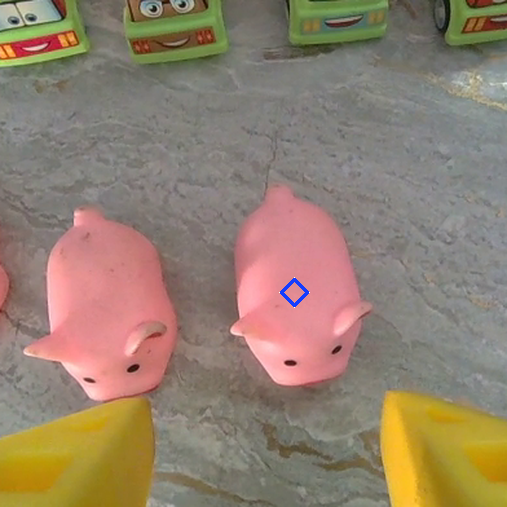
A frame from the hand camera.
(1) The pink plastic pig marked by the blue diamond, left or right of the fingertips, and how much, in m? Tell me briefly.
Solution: That's 0.007 m right.
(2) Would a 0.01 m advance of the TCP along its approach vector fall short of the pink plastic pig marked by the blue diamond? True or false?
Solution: True
